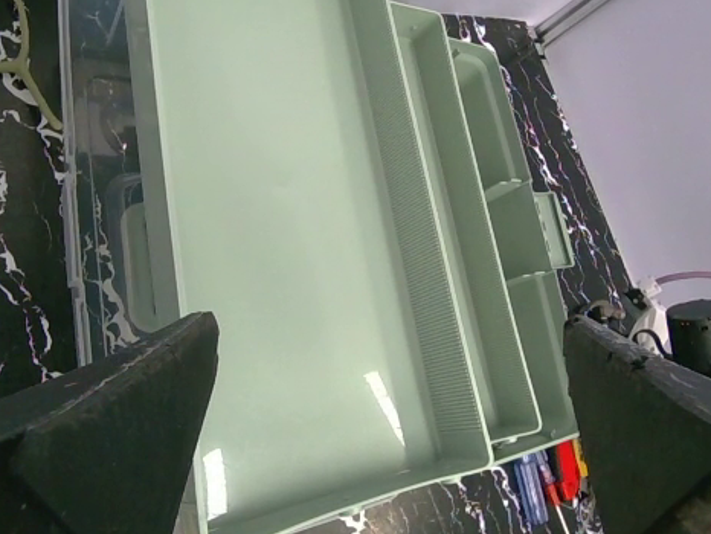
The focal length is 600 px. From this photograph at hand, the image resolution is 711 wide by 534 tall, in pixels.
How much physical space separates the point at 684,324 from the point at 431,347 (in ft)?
0.978

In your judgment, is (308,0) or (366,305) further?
(308,0)

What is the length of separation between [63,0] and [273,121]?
184mm

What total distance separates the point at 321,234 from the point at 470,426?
0.147 m

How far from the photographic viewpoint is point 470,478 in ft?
2.035

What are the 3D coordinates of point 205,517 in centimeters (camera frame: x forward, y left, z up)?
(25.7, 6.3, -10.6)

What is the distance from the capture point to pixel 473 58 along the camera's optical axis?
65.4 cm

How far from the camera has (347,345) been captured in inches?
14.16

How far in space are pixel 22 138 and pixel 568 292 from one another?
644mm

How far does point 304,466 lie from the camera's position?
326mm

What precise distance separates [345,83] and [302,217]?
0.112m

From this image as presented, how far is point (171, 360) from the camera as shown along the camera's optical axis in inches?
4.80

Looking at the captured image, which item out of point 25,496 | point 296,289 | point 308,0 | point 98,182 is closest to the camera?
point 25,496

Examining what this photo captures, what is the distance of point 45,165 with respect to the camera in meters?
0.486

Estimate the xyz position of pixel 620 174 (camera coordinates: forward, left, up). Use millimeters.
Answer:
(923, -425, 148)

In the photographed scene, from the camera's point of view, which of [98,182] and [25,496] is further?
[98,182]

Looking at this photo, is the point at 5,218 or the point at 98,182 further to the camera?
the point at 98,182

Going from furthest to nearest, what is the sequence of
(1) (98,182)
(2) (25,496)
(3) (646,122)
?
(3) (646,122) > (1) (98,182) > (2) (25,496)

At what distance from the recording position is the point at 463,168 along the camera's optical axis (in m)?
0.515

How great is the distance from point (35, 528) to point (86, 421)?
0.015 m

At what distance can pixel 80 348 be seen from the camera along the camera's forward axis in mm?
455

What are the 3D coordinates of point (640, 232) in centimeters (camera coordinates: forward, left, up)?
(91.6, -45.3, 5.5)

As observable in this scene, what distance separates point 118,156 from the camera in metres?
0.519
